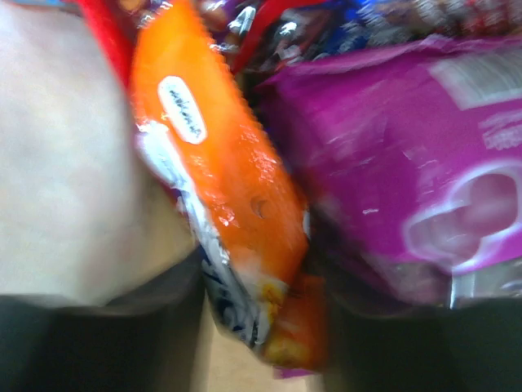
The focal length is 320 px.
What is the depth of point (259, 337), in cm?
10.2
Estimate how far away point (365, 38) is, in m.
0.10
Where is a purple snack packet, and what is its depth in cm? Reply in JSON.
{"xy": [400, 138], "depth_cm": 8.6}
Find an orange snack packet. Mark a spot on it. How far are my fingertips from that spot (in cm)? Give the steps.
Where the fingertips would meet: at (258, 240), depth ≈ 14.9 cm
Orange snack packet: at (201, 140), depth ≈ 9.7 cm
Forward = object depth - fingertip depth = 9.7 - 14.9 = -5.2 cm
Right of the fingertips ≈ -1.7 cm
Down from the fingertips ≈ -3.7 cm
Distance = √(forward² + right² + down²) = √((-5.2)² + (-1.7)² + (-3.7)²) = 6.6 cm
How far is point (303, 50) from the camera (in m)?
0.10
